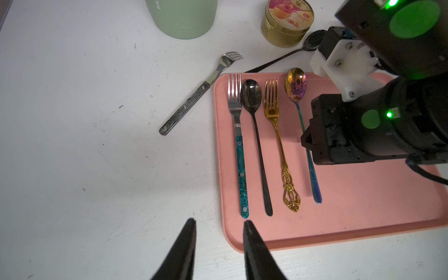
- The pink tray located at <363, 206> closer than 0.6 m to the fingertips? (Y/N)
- Y
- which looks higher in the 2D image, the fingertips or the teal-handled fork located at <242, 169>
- The teal-handled fork located at <242, 169>
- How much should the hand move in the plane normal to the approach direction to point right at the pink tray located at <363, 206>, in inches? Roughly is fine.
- Right: 9 in, down: 5 in
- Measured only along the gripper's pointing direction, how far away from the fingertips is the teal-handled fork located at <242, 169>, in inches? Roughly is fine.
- Approximately 5 in
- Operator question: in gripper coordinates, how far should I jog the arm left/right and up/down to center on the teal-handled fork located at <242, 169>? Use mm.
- Right: 33 mm, down: 65 mm
